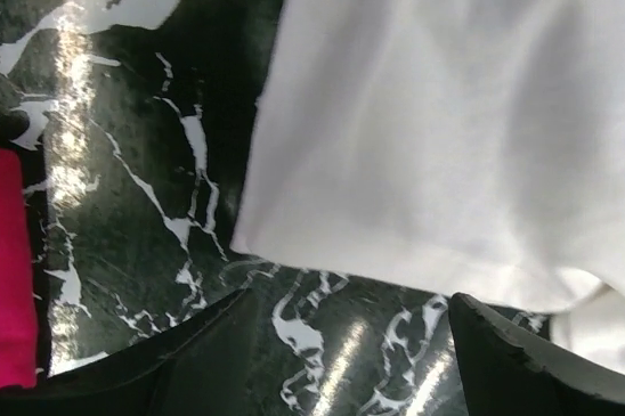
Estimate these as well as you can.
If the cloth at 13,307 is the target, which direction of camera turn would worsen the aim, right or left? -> right
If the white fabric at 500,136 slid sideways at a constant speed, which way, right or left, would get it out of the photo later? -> left
